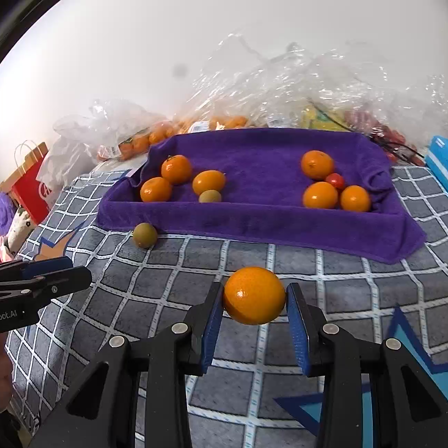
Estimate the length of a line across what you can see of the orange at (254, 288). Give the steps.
Physical size ~ 3.3 cm
Edges: (254, 266), (254, 325)
Size in pixels = 325 - 266 = 59 px
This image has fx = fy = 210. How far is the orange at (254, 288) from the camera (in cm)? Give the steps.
Distance from the camera = focal length * physical size / size in pixels = 210 * 3.3 / 59 = 11.7 cm
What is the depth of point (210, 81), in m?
0.340
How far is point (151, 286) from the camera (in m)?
0.173
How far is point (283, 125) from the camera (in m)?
0.335
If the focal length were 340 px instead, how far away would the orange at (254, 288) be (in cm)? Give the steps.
Distance from the camera = focal length * physical size / size in pixels = 340 * 3.3 / 59 = 19.0 cm
